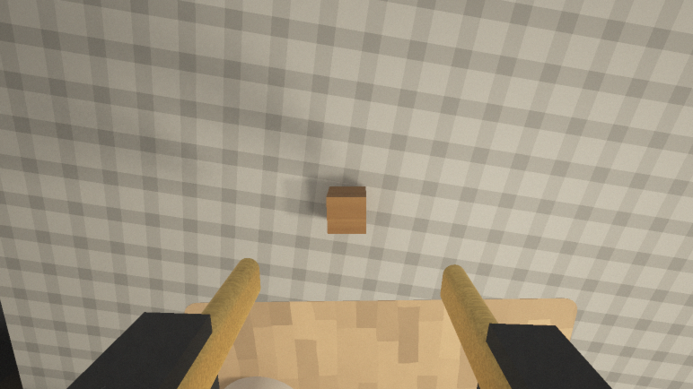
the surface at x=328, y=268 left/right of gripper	left
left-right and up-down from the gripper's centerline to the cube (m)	left 0.004, up 0.004
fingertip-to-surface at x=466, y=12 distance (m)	0.186
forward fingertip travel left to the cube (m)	0.090
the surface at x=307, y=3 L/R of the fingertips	left
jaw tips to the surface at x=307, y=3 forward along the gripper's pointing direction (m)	0.114
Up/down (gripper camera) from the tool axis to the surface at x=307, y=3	up
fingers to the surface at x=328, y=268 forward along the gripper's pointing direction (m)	0.120
